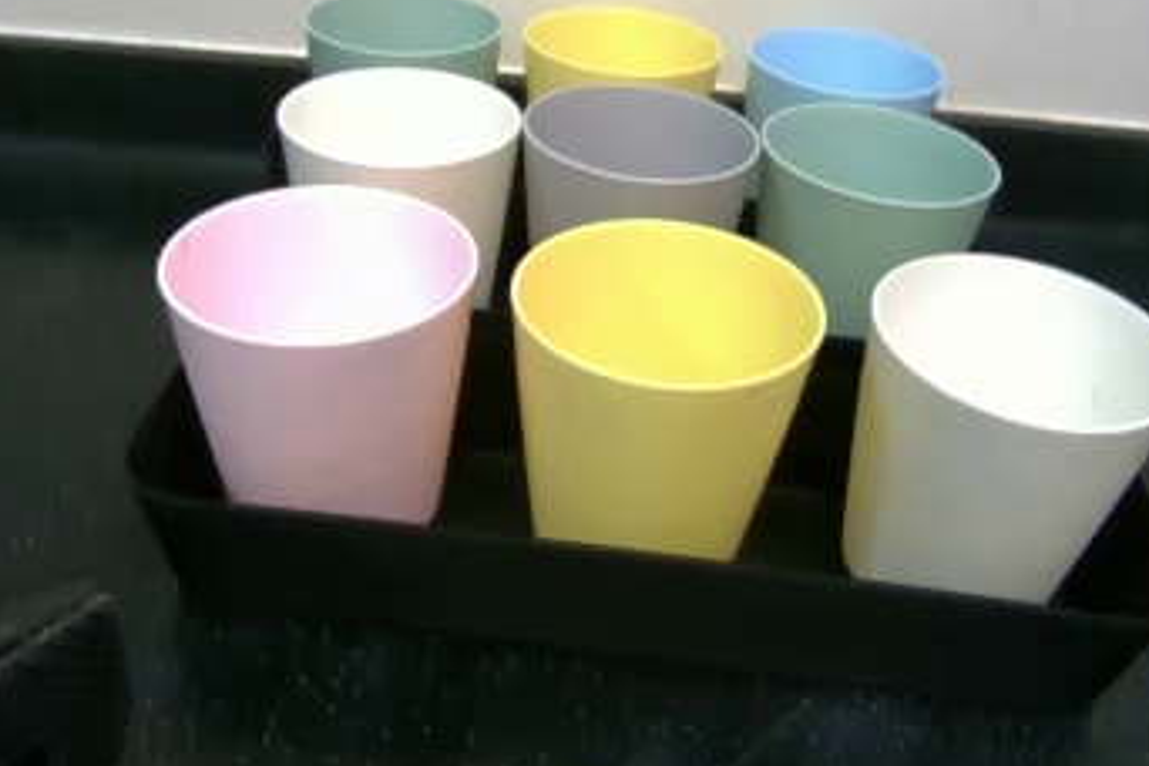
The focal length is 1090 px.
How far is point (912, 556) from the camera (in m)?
0.26
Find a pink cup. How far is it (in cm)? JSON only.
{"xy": [320, 270], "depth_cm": 29.5}
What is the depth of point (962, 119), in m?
0.47
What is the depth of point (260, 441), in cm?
25.8
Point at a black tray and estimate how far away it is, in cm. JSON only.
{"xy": [767, 609], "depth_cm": 25.5}
